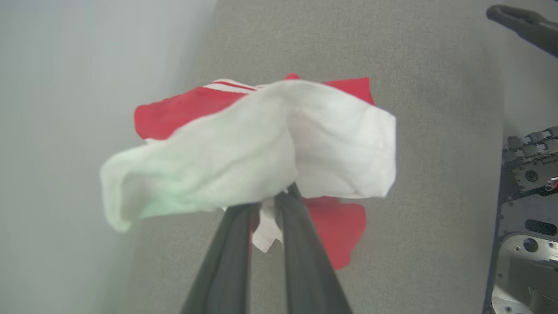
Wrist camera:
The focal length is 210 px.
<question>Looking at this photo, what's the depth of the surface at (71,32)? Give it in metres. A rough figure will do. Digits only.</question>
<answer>0.33</answer>
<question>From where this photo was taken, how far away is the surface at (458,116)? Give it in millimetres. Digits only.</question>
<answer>291</answer>
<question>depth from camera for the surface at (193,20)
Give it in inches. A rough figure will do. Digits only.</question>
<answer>22</answer>
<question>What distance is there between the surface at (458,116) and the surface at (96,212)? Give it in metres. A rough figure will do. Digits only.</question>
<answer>0.66</answer>
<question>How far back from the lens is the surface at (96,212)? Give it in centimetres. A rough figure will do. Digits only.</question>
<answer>42</answer>
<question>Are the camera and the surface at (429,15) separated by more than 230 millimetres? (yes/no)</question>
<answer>yes</answer>
